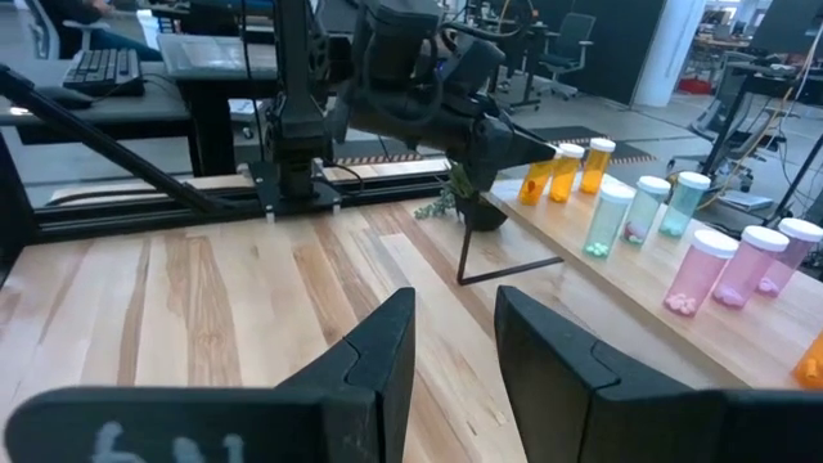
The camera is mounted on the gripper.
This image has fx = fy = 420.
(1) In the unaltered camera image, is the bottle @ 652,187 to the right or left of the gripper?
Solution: right
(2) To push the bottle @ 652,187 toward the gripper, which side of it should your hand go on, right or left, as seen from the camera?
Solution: right
